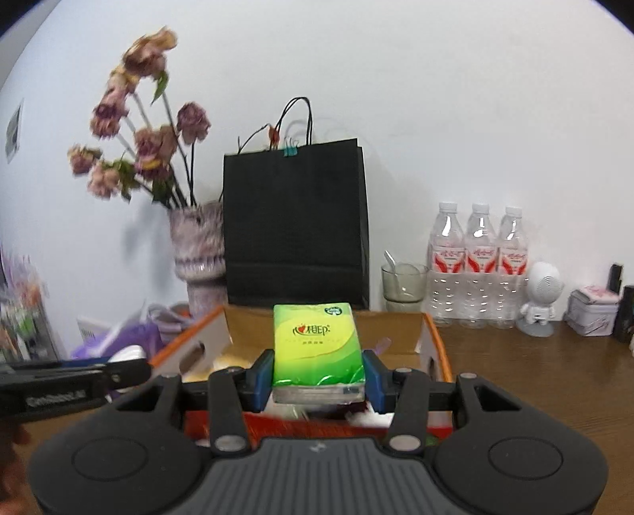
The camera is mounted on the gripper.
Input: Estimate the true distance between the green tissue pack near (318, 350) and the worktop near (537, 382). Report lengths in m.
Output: I get 0.388 metres.
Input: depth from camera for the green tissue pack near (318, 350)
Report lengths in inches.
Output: 5.5 inches.
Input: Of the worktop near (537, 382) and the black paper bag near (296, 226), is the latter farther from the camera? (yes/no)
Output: yes
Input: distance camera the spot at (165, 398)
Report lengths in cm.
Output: 6.9 centimetres from the camera.
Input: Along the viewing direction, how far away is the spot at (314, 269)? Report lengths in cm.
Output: Roughly 49.7 centimetres from the viewpoint.
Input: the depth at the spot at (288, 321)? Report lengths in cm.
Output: Its depth is about 15.5 centimetres.
